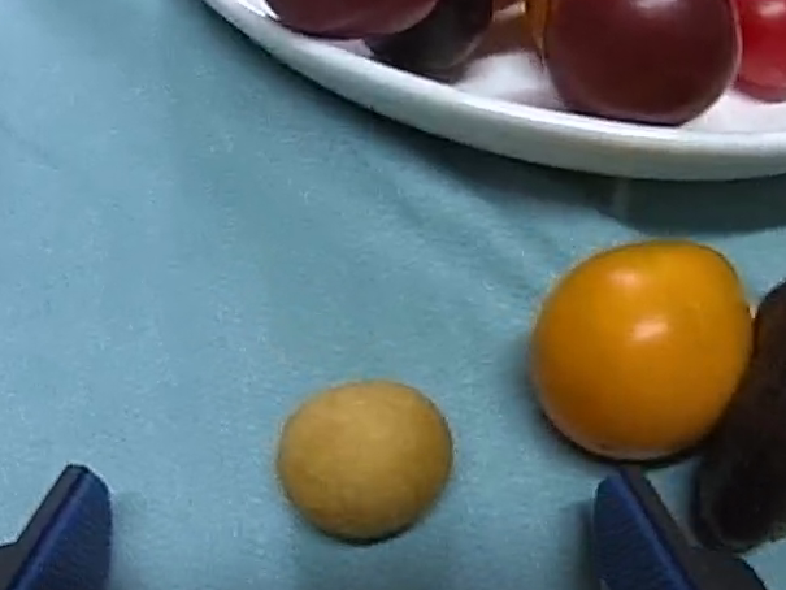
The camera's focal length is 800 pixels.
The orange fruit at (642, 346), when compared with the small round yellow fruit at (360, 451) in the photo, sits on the right.
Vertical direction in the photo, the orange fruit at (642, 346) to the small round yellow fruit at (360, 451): down.
